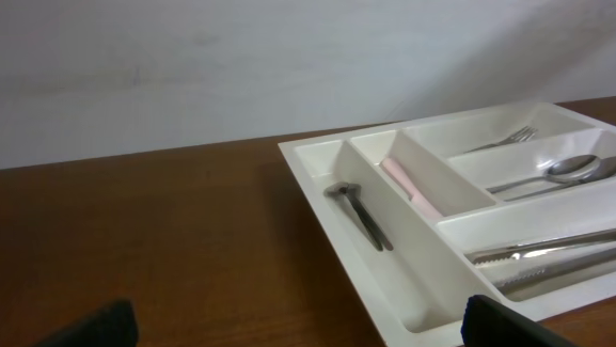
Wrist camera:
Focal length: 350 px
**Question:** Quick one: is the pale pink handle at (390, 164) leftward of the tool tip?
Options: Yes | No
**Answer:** No

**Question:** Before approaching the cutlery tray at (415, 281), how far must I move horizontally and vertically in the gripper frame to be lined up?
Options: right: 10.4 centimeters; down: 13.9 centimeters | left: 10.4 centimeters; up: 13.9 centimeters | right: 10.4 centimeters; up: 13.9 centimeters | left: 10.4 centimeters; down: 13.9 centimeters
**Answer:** right: 10.4 centimeters; down: 13.9 centimeters

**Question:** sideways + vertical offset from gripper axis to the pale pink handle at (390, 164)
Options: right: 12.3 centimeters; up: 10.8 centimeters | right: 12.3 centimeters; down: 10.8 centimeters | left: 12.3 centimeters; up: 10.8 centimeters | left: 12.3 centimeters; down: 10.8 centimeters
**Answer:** right: 12.3 centimeters; down: 10.8 centimeters

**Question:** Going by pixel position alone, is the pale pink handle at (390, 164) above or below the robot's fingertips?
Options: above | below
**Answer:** above

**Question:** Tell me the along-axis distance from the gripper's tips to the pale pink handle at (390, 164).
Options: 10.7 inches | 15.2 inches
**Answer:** 15.2 inches

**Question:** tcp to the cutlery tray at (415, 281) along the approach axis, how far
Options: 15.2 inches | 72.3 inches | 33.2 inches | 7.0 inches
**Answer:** 7.0 inches

